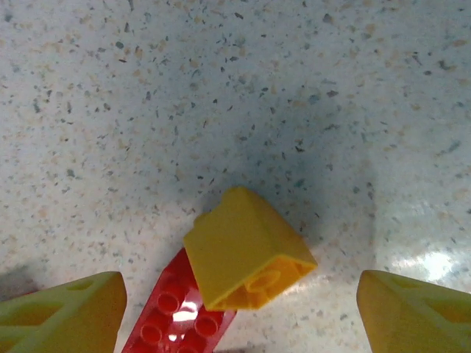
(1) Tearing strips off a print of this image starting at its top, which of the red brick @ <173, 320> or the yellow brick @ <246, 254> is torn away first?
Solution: The yellow brick
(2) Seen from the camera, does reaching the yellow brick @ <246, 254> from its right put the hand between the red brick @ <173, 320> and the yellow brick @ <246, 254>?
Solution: No
